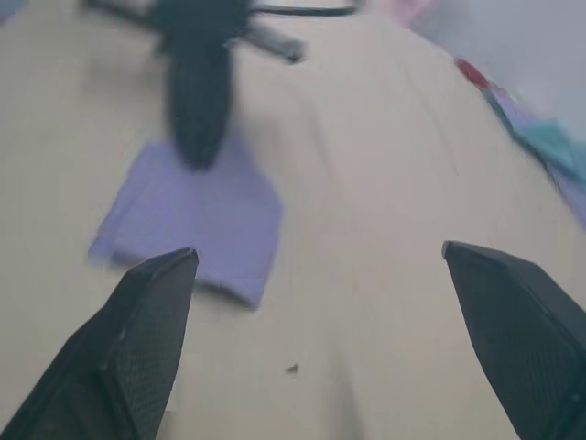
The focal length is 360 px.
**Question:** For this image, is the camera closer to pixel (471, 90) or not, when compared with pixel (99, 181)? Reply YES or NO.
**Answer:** NO

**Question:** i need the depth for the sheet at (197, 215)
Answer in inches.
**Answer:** 6.6

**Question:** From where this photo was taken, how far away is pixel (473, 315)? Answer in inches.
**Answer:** 3.3

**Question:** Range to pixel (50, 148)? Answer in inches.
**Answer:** 5.9

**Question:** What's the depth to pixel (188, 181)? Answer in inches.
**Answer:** 7.0

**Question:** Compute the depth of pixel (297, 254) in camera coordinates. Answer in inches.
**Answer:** 7.4

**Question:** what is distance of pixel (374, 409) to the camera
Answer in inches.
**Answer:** 6.3

